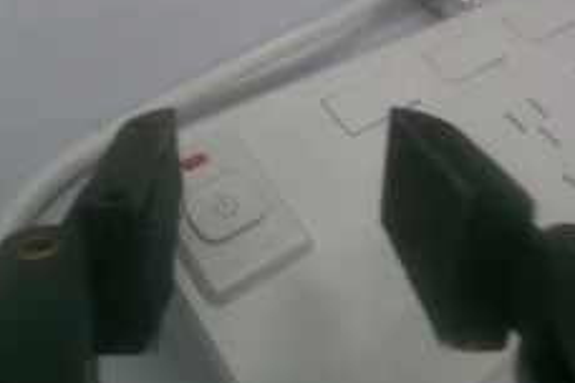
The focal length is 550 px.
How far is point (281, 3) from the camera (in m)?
0.22
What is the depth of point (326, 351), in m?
0.12
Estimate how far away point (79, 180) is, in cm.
15.4
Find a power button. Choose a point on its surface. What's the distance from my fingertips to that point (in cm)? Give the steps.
Where the fingertips would meet: at (276, 154), depth ≈ 11.4 cm
Power button: at (228, 200), depth ≈ 13.0 cm
Ahead = object depth − fingertip depth = 13.0 − 11.4 = 1.6 cm
Right of the fingertips ≈ -1.0 cm
Down from the fingertips ≈ 1.2 cm
Straight-line distance = √(ahead² + right² + down²) = √(1.6² + (-1.0)² + 1.2²) = 2.2 cm
